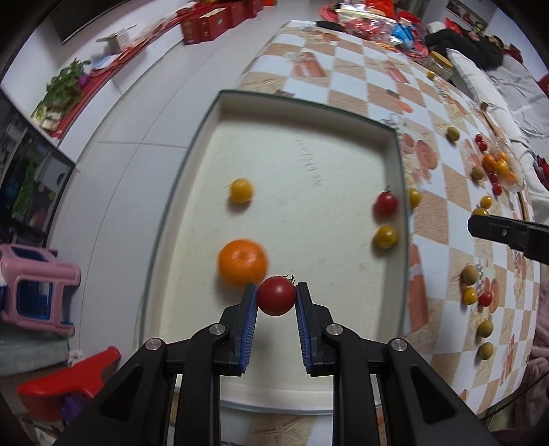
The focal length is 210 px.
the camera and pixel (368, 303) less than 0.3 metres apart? Yep.
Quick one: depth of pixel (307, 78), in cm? 26.1
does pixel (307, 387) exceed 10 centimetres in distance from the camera Yep.
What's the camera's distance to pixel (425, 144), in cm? 24.1
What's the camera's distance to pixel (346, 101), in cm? 25.2
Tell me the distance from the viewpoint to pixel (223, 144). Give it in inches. 8.3
